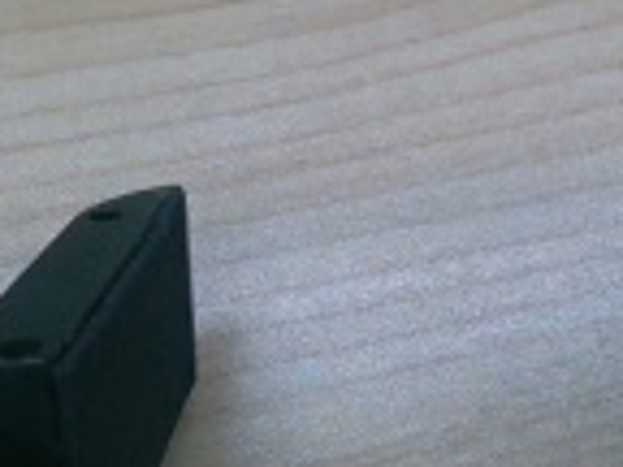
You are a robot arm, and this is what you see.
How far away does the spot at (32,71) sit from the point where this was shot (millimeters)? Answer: 131 mm, roughly.
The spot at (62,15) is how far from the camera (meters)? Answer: 0.136 m or so.
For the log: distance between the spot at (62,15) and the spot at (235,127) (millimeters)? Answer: That's roughly 32 mm.
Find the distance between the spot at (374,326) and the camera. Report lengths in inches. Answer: Around 4.4 in.
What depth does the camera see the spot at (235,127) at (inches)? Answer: Roughly 4.9 in.
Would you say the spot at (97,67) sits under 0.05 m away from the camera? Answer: no
